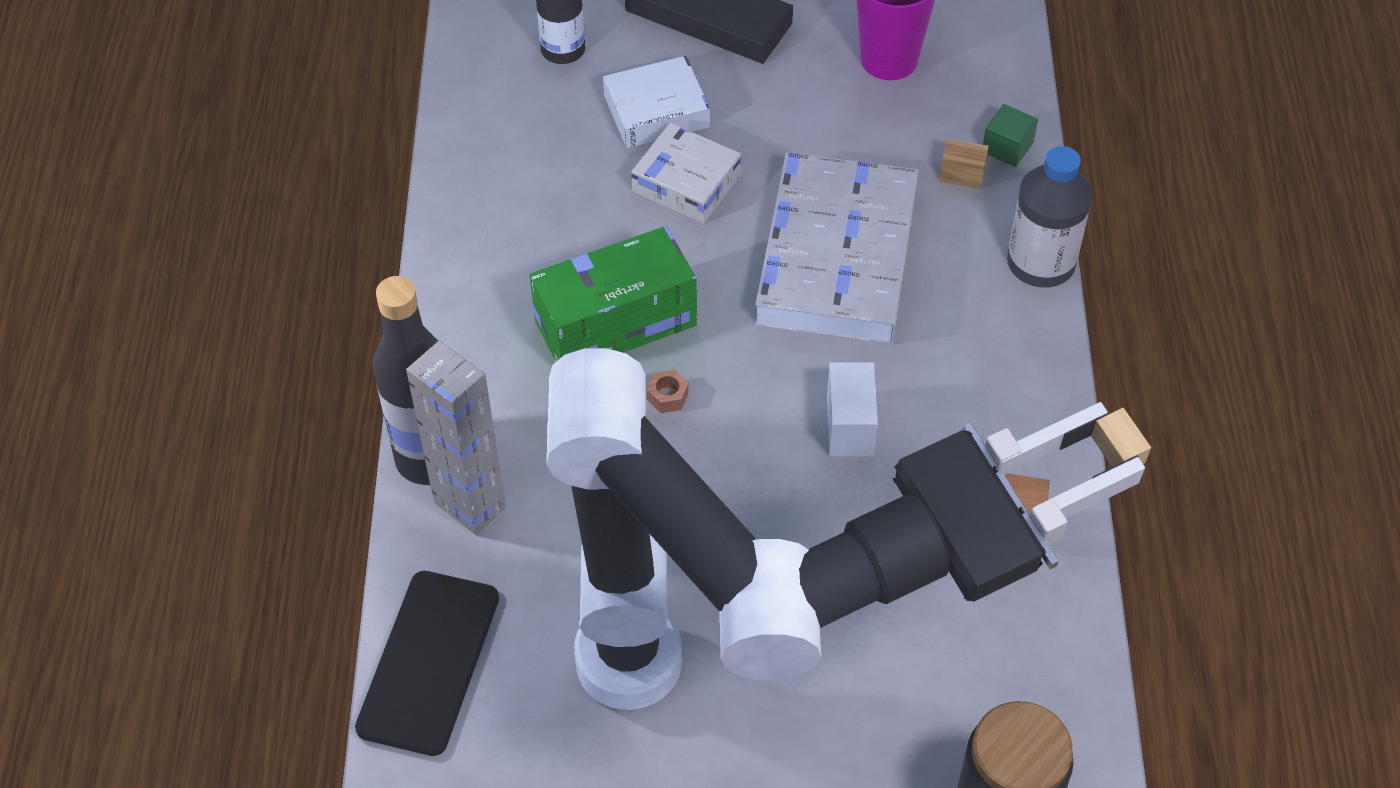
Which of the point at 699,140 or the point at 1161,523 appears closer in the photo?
the point at 699,140

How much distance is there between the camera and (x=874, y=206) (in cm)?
188.8

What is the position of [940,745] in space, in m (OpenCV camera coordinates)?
(0.189, 0.276, 1.614)

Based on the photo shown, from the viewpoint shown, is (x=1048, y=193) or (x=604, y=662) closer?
(x=604, y=662)

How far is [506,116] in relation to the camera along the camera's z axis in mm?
1994

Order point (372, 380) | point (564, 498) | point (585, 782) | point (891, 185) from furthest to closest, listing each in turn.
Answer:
point (372, 380) → point (891, 185) → point (564, 498) → point (585, 782)

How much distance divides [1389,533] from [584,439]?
5.287ft

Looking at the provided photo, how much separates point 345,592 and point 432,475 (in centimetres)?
91.9

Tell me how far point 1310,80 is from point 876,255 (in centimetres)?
146.2

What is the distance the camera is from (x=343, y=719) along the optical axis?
2.474m

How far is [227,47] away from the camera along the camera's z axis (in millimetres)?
3111

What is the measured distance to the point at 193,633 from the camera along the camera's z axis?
2541mm

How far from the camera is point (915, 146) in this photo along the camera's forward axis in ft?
6.464

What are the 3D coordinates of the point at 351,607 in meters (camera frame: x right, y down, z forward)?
(-0.434, 0.266, 2.561)

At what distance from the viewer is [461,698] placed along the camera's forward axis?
5.352ft

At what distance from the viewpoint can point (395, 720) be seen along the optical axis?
1.619 metres

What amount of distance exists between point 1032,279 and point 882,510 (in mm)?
572
